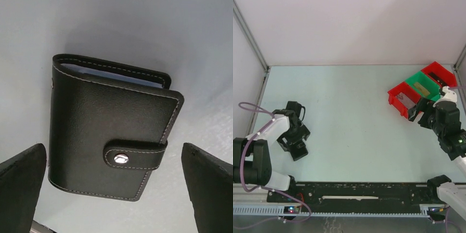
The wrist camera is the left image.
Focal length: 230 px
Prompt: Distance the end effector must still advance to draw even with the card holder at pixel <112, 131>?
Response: 0.7 centimeters

